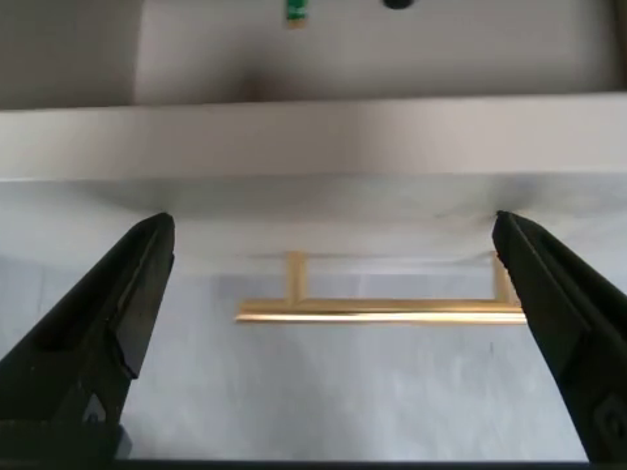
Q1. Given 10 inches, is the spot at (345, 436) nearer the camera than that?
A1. No.

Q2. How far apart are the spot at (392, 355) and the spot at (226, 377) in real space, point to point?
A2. About 9.6 inches.

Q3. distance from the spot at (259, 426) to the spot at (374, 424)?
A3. About 6.4 inches.

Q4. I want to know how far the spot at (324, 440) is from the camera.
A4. About 23.5 inches.

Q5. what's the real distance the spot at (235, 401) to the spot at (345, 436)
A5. About 6.5 inches.

